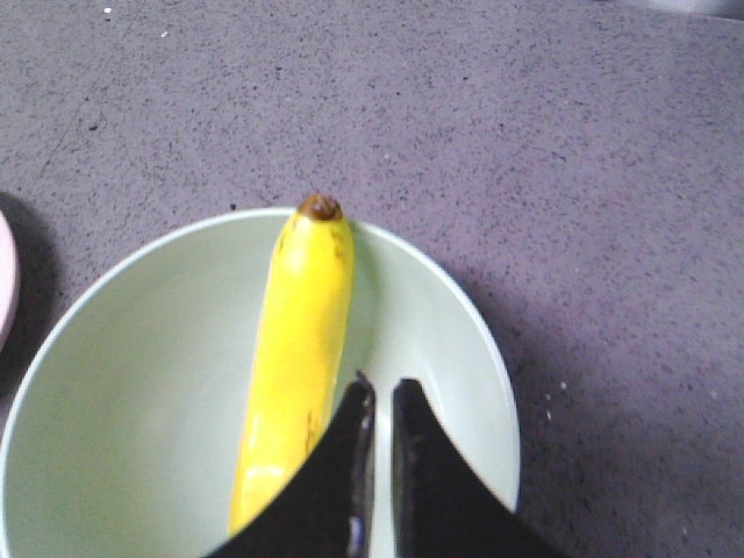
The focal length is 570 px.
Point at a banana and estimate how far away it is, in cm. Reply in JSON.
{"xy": [299, 337], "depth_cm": 23.8}
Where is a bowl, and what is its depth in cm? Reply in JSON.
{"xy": [141, 384], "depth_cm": 27.3}
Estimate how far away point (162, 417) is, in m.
0.28
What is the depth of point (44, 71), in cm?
42.8
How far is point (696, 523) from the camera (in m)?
0.27
